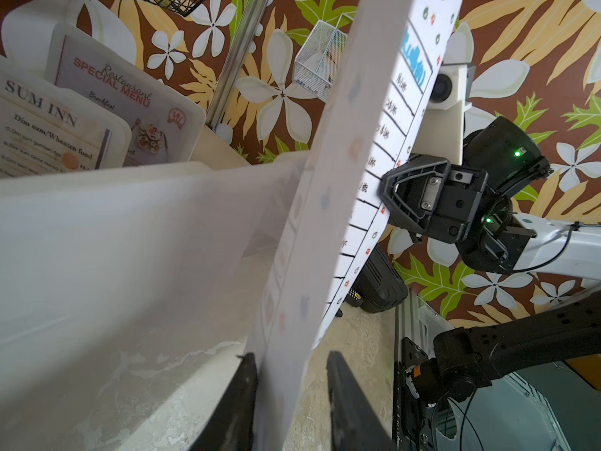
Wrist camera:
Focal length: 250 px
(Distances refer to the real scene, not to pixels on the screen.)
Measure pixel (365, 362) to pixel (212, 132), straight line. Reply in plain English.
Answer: Between pixel (365, 362) and pixel (212, 132), the distance is 679 millimetres.
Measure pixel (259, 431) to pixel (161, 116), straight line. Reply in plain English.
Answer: Between pixel (259, 431) and pixel (161, 116), the distance is 331 millimetres.
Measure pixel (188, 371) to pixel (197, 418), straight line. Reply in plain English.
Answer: Between pixel (188, 371) and pixel (197, 418), the distance is 49 millimetres.
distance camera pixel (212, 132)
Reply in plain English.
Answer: Pixel (212, 132) has a depth from the camera of 737 millimetres.
